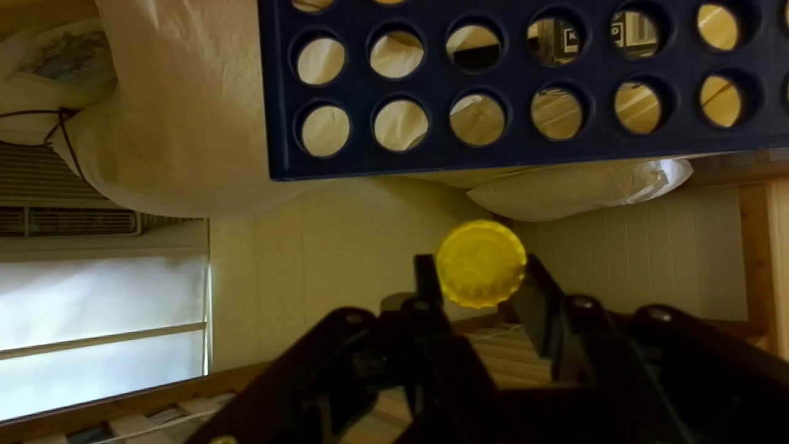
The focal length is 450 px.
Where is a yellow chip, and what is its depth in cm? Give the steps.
Location: (481, 258)
Edges: (473, 221), (490, 306)
Size in pixels = sqrt((490 - 473)^2 + (306 - 221)^2) = 87 px
Real size: about 3.1 cm
Depth = focal length * real size / size in pixels = 450 * 3.1 / 87 = 16.0 cm
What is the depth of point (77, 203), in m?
1.07
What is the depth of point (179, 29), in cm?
40.2
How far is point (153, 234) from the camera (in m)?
1.18
